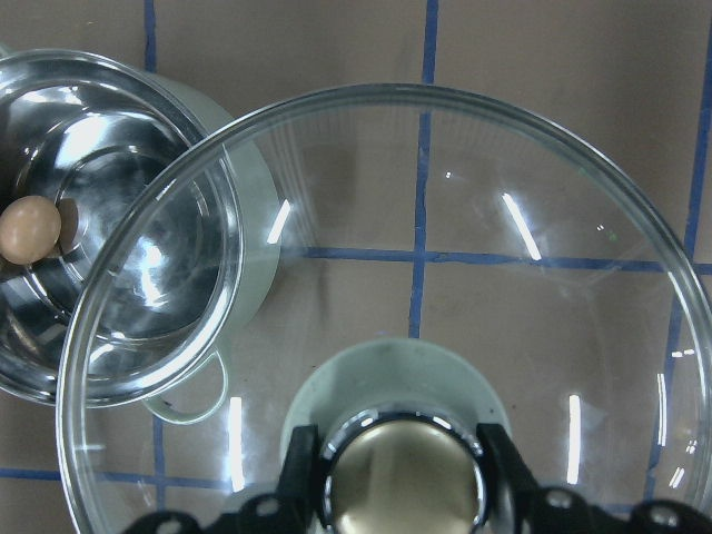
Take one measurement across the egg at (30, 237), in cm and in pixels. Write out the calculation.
Real size ≈ 5.3 cm
Edge pixels: (30, 196), (30, 263)
Apparent size = 263 - 196 = 67 px
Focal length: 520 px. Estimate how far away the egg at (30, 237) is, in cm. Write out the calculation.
Depth = focal length × real size / apparent size = 520 × 5.3 / 67 = 41.1 cm
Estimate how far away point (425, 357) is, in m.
0.16
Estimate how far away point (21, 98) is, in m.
0.35
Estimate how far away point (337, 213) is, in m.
0.46
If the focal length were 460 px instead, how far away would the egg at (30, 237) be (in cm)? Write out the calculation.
Depth = focal length × real size / apparent size = 460 × 5.3 / 67 = 36.4 cm
